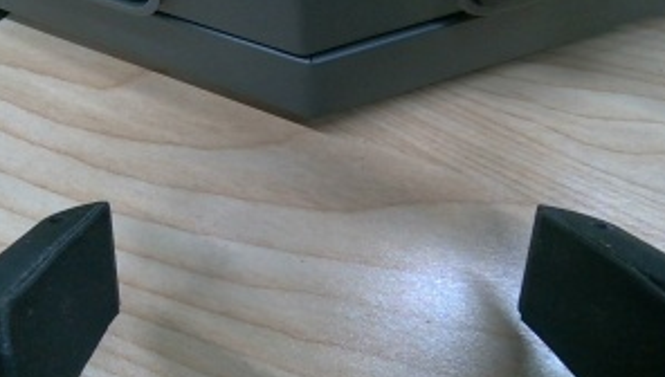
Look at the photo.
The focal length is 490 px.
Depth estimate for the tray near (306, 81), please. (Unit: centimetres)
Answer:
10.8
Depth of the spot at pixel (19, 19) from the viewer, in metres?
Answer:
0.150
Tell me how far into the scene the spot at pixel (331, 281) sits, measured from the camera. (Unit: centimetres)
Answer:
11.1
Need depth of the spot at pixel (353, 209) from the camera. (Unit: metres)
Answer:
0.119
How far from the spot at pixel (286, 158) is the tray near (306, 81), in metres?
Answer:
0.025
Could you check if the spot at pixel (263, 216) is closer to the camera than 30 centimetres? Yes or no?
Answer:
yes
